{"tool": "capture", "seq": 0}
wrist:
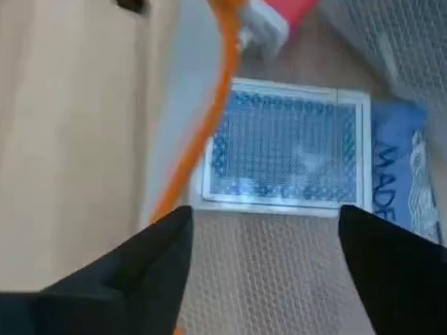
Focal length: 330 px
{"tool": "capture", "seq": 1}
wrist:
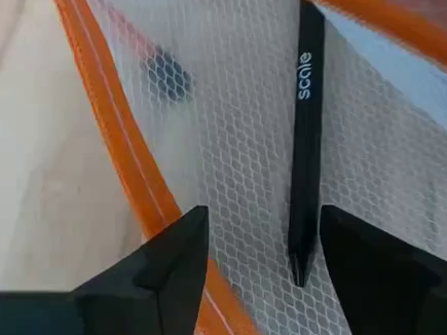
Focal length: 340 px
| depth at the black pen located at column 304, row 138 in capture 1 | 4.8 inches. |
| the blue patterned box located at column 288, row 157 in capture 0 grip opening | 3.7 inches. |
